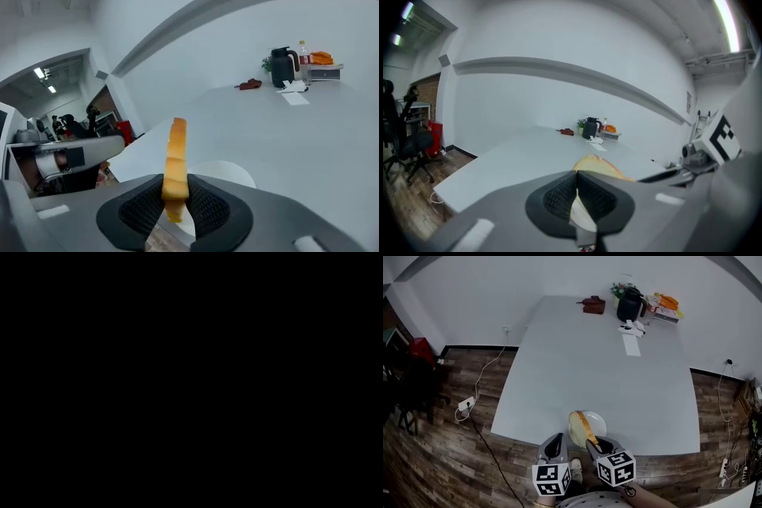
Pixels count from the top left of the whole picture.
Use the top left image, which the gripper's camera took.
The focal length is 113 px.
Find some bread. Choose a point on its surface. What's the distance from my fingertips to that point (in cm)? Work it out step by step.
Where the fingertips would meet: at (169, 168), depth ≈ 10.7 cm
Bread: at (177, 155), depth ≈ 11.5 cm
Forward = object depth - fingertip depth = 11.5 - 10.7 = 0.8 cm
Right of the fingertips ≈ 0.8 cm
Down from the fingertips ≈ -1.1 cm
Total distance = √(forward² + right² + down²) = √(0.8² + 0.8² + (-1.1)²) = 1.6 cm
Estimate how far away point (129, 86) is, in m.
1.864
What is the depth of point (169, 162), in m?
0.109
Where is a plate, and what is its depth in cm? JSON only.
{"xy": [227, 169], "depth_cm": 20.6}
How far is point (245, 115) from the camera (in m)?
0.380
